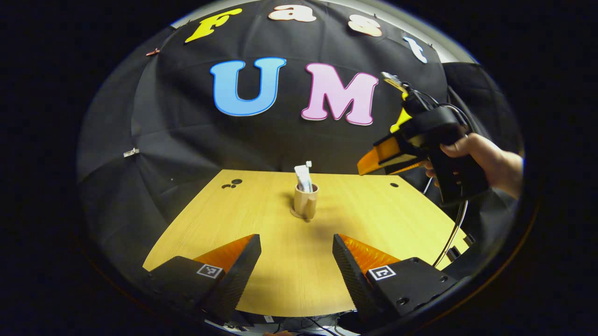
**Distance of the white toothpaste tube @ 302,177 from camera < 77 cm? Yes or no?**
Yes

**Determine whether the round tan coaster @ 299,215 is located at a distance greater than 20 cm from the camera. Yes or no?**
Yes

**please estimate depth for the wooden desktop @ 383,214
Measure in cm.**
49.1 cm

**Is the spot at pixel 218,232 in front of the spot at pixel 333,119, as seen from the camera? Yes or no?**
Yes

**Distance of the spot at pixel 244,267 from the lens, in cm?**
9.0 cm

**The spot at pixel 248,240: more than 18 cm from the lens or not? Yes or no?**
No

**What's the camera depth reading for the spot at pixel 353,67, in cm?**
48.6 cm

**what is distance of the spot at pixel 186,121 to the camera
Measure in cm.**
53.8 cm

